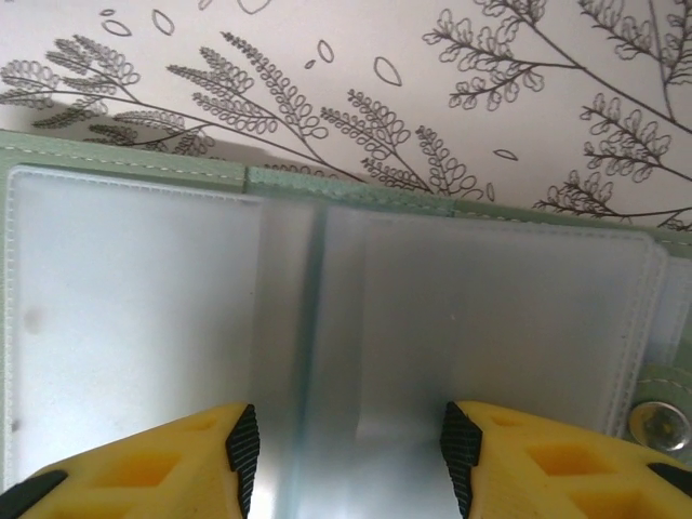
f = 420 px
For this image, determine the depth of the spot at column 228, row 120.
About 3.5 inches.
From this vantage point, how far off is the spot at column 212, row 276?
About 3.5 inches.
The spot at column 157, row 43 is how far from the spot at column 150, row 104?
About 0.5 inches.
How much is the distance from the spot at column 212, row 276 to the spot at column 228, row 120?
About 1.3 inches.
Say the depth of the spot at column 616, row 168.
About 3.3 inches.
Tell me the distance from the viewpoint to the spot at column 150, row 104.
About 3.6 inches.
